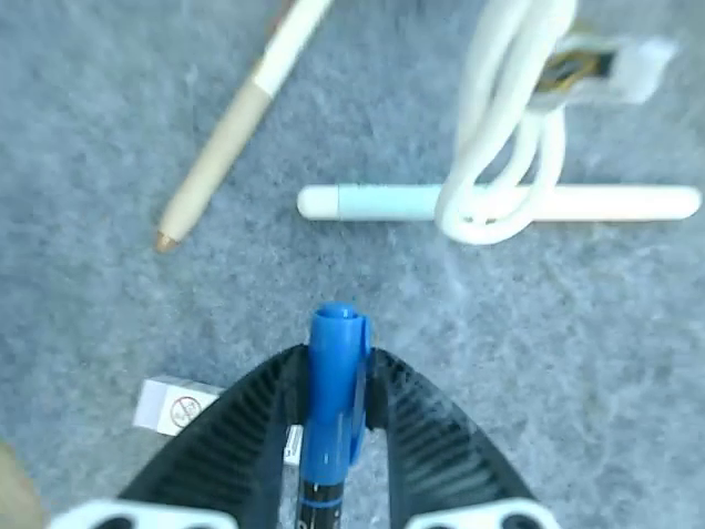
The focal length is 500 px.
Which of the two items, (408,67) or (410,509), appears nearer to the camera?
(410,509)

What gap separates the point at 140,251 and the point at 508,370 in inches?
5.53

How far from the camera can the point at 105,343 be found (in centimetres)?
18.3

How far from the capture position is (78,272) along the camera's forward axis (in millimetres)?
185

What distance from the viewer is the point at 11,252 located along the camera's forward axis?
187 millimetres

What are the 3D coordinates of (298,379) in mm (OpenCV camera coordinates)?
(-13, 27, 118)

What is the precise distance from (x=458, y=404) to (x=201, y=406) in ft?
0.289

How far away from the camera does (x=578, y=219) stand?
0.178 m

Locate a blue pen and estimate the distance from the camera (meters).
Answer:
(336,325), 0.118 meters

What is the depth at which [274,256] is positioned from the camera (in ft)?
0.605

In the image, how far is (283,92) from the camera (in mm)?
190

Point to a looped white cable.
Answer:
(502, 122)

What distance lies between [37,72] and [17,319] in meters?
0.094

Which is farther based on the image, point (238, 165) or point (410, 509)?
point (238, 165)

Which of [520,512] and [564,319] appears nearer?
[520,512]

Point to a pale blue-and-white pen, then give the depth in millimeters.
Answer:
(375,201), 177 millimeters

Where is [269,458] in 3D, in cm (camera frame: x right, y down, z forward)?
(-1.6, 3.7, 9.5)

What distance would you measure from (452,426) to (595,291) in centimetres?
11.0

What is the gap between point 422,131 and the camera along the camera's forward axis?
0.188 meters

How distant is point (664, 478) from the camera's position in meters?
0.173
